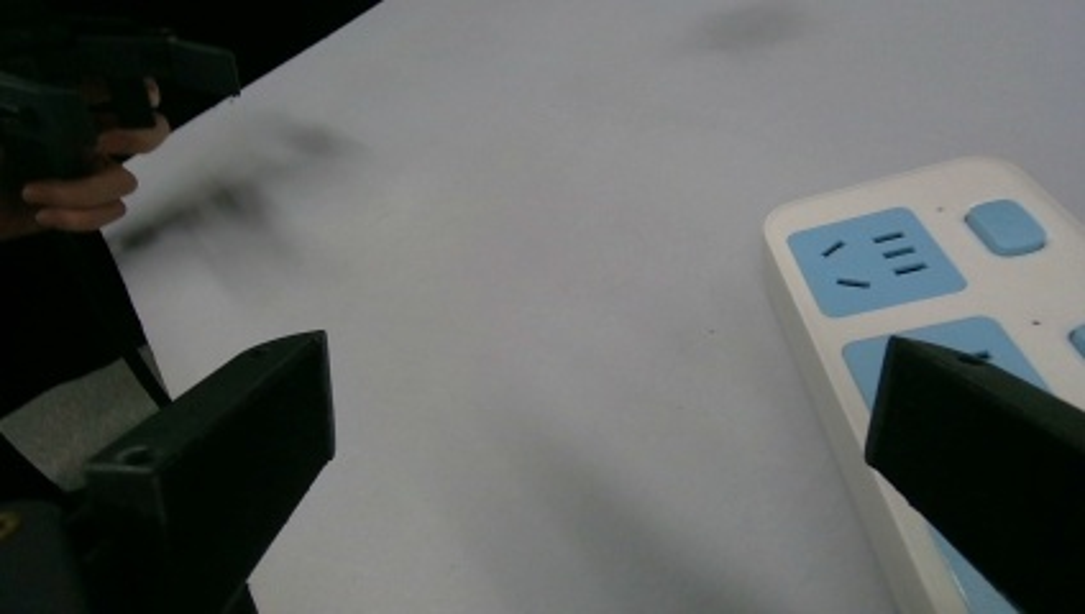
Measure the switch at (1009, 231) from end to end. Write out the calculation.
Physical size ≈ 1.7 cm
Endpoints: (983, 205), (1030, 252)
Apparent size = √((1030 - 983)² + (252 - 205)²) = 66 px
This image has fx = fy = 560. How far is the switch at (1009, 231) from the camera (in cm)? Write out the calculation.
Depth = focal length · physical size / apparent size = 560 · 1.7 / 66 = 14.4 cm
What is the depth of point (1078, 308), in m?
0.12
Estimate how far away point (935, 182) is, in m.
0.16
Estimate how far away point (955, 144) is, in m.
0.20
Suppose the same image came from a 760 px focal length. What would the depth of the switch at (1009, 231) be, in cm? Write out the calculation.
Depth = focal length · physical size / apparent size = 760 · 1.7 / 66 = 19.6 cm
